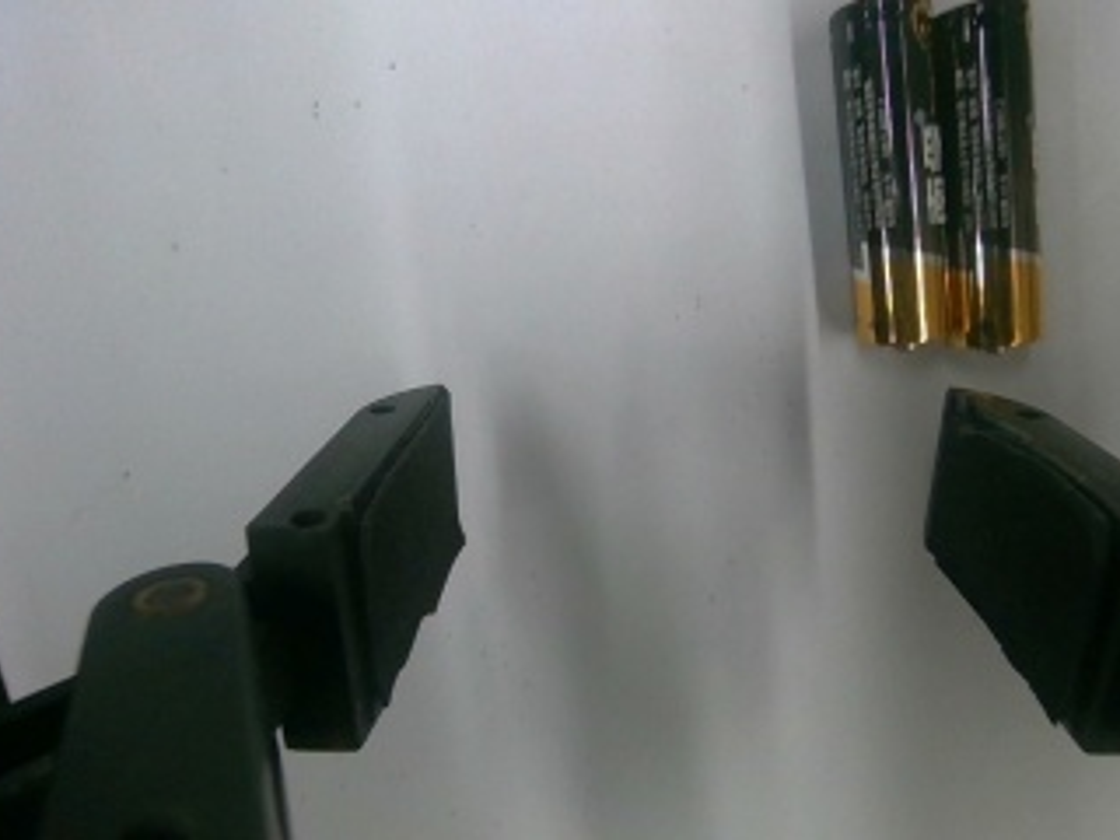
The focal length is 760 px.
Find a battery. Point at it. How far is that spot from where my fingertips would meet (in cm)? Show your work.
Where the fingertips would meet: pixel (692, 463), depth ≈ 11.2 cm
Battery: pixel (995, 211), depth ≈ 10.9 cm
Forward = object depth - fingertip depth = 10.9 - 11.2 = -0.3 cm
Right of the fingertips ≈ 4.3 cm
Down from the fingertips ≈ -3.6 cm
Straight-line distance = √(forward² + right² + down²) = √((-0.3)² + 4.3² + (-3.6)²) = 5.6 cm
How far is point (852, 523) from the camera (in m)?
0.131
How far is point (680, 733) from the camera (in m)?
0.136
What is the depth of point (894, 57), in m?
0.104
